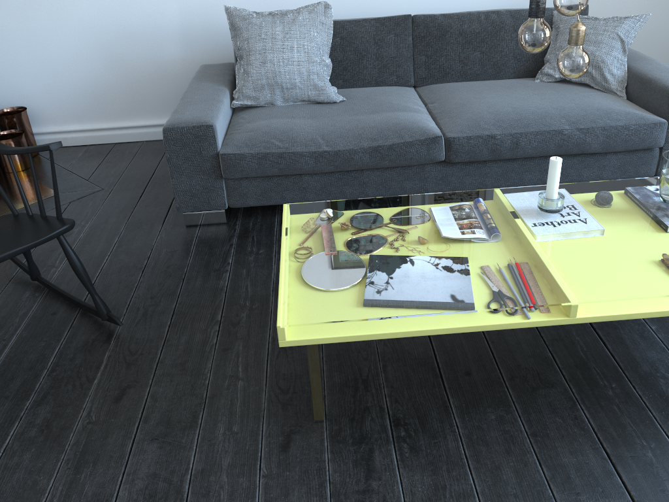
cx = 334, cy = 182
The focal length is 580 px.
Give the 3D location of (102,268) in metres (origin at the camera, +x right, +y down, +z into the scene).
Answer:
(-0.94, 0.35, 2.32)

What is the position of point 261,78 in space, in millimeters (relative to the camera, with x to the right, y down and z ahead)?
(-346, -495, 2735)

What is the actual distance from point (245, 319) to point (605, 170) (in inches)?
66.9

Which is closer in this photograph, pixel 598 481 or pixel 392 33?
pixel 598 481

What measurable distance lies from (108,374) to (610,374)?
1502mm

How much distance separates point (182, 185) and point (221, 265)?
1.38 ft

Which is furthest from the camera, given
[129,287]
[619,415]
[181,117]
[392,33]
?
[392,33]

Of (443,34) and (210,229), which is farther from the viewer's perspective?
(443,34)

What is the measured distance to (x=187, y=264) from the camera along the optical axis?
2303 millimetres

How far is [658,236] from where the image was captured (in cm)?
1049

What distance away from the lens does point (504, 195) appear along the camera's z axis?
12.1 metres

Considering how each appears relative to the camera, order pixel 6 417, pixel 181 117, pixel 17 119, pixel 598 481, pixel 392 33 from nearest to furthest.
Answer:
pixel 598 481
pixel 6 417
pixel 181 117
pixel 392 33
pixel 17 119

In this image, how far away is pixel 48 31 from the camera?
3276 millimetres

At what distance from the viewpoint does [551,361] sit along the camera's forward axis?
173cm

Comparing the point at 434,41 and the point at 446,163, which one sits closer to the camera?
the point at 446,163

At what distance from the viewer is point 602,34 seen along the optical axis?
277 cm

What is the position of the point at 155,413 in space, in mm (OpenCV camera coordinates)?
(-505, 653, 1626)

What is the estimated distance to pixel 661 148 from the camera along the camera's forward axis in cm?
253

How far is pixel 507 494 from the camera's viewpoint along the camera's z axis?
1.35 meters

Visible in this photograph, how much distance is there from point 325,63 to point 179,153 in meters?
0.85

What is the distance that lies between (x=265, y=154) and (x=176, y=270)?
59 cm

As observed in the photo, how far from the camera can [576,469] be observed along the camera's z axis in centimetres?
140

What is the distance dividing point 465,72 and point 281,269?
1.91 meters
